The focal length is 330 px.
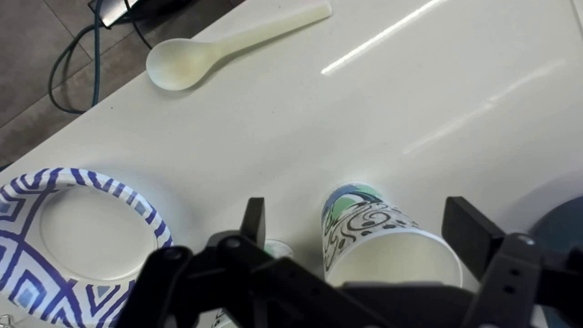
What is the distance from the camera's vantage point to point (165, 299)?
88mm

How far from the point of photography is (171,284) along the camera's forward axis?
0.308ft

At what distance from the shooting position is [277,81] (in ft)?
0.89

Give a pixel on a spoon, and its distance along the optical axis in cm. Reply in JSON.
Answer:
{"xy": [181, 64], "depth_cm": 25.5}

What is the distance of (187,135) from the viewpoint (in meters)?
0.28

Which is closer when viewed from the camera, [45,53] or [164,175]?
[164,175]

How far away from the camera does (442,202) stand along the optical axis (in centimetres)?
32.0

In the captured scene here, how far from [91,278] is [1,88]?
3.773ft

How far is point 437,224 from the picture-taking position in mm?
328

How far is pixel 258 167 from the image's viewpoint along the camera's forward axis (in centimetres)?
29.6

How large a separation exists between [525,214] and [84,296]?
0.43 m

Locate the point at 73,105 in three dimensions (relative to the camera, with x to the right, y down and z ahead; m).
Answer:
(-0.746, -0.205, 1.126)

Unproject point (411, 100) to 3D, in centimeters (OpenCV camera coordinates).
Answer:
(9.9, -5.6, 28.4)

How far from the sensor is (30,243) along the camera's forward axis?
11.58 inches

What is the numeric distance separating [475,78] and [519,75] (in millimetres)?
38

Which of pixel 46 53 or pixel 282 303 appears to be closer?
pixel 282 303

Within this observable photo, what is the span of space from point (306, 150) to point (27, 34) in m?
1.20

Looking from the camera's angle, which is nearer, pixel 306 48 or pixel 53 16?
pixel 306 48
